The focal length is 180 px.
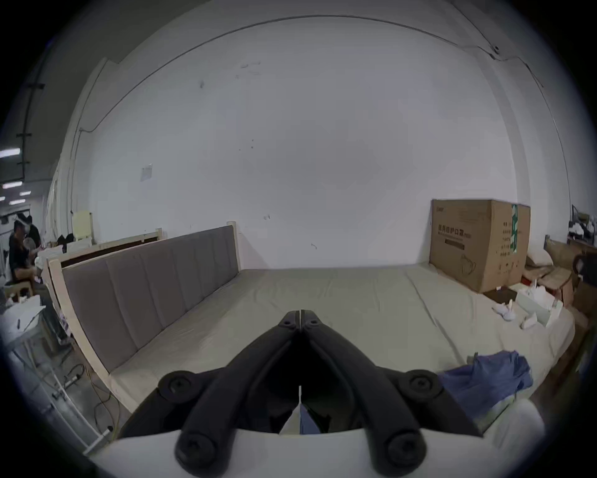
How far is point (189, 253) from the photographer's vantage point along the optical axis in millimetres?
764

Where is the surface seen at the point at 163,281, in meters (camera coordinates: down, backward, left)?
(0.171, -0.581, 0.559)

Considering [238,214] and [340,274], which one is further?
[238,214]

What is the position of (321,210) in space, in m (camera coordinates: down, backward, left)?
(-0.207, -1.215, -0.157)

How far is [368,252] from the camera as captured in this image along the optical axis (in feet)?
4.008

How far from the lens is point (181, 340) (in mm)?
488

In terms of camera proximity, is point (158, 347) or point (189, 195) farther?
point (189, 195)

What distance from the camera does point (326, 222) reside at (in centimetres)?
122.5

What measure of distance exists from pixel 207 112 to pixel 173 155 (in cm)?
51.1

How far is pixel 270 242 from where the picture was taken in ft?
4.264

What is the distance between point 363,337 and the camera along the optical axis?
514mm

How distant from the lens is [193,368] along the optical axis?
1.219 ft

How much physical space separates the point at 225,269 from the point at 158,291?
55.5cm

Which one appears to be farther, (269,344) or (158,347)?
(158,347)

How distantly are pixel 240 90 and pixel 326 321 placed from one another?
177.8 cm

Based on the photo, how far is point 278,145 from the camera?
116.7 cm

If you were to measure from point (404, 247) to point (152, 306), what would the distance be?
5.022 feet

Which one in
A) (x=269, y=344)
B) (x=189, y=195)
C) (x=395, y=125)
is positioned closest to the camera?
(x=269, y=344)

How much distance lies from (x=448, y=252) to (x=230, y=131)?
6.043ft

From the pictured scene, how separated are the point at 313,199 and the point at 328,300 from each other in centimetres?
70.3

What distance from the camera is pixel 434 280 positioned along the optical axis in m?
0.835

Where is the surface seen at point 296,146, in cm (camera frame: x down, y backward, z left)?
(-67.1, -115.4, 1.4)

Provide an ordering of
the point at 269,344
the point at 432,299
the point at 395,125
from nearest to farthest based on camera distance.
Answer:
the point at 269,344
the point at 432,299
the point at 395,125
